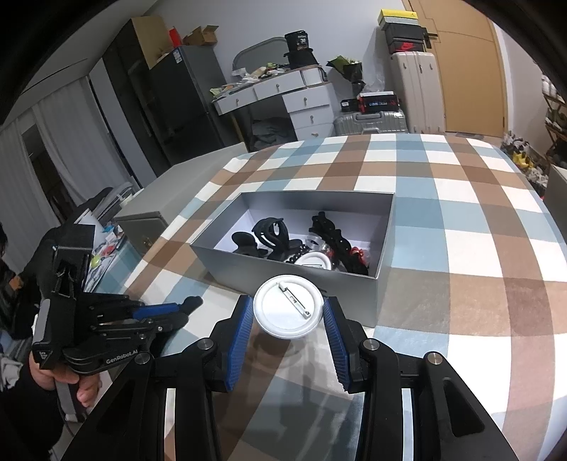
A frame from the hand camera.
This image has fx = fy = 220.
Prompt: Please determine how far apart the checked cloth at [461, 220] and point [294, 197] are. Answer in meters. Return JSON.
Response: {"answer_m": 0.204}

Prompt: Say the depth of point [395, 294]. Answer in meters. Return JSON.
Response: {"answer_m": 0.172}

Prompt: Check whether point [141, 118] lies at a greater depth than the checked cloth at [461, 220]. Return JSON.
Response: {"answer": true}

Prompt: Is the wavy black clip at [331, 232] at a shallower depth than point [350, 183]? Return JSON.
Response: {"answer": true}

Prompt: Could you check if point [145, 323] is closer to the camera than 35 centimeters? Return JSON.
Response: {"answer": true}

